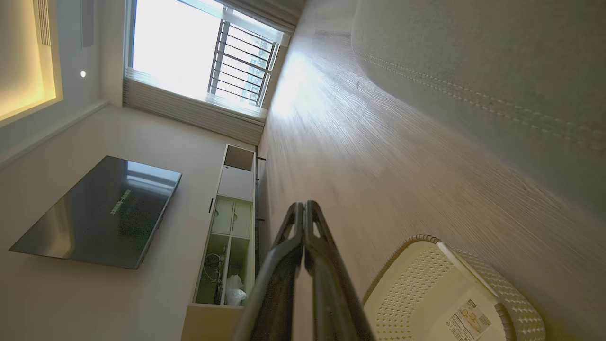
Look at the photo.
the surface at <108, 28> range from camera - 2.70 meters
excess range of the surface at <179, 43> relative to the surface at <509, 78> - 2.95 meters
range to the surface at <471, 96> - 0.17 meters
